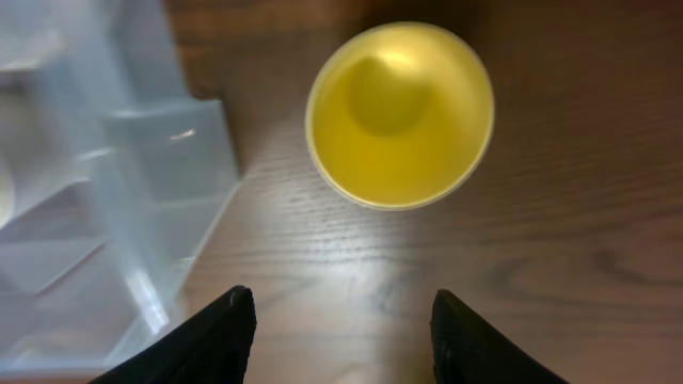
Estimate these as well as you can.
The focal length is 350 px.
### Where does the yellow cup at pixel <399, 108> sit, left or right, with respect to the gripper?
right

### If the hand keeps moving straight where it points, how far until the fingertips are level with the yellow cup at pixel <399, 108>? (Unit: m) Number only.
0.149

